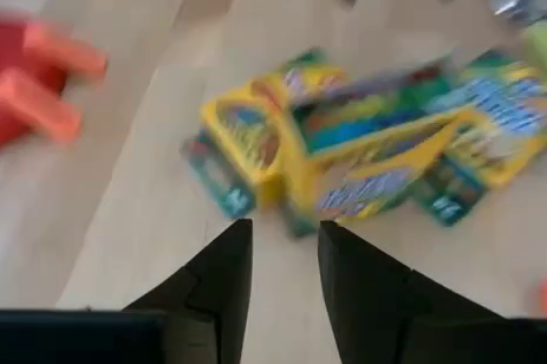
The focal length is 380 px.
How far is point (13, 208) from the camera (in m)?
0.25
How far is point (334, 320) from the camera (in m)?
0.09
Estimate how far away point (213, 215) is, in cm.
23.7
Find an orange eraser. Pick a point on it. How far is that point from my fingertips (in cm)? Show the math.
Where the fingertips would meet: pixel (283, 236), depth: about 11.0 cm
Orange eraser: pixel (20, 95), depth: about 26.2 cm
Ahead = object depth - fingertip depth = 26.2 - 11.0 = 15.2 cm
Right of the fingertips: about -16.7 cm
Down from the fingertips: about -7.0 cm
Straight-line distance = sqrt(ahead^2 + right^2 + down^2) = sqrt(15.2^2 + (-16.7)^2 + (-7.0)^2) = 23.6 cm
